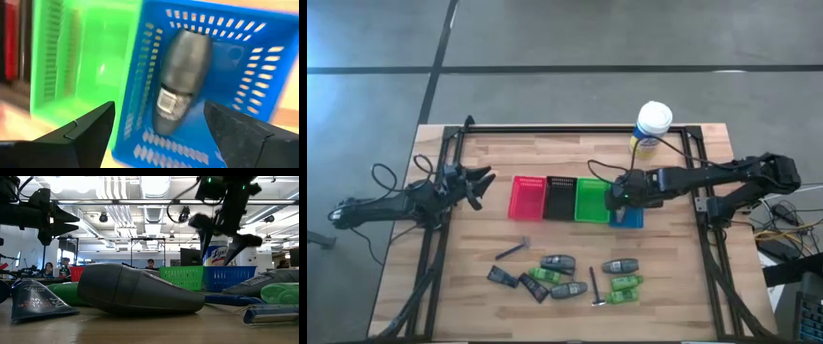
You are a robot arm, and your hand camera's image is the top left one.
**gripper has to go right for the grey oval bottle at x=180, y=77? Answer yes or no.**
yes

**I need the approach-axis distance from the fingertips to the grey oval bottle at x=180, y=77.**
Looks like 4.0 centimeters.

